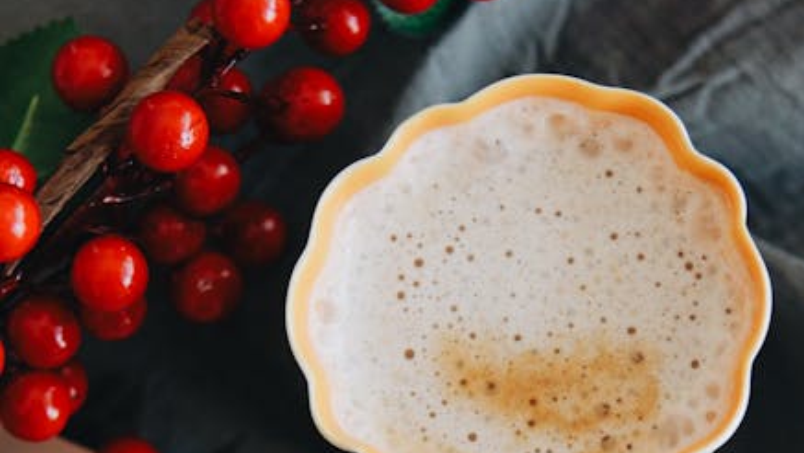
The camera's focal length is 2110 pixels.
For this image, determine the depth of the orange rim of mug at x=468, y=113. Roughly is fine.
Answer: The depth is 40cm.
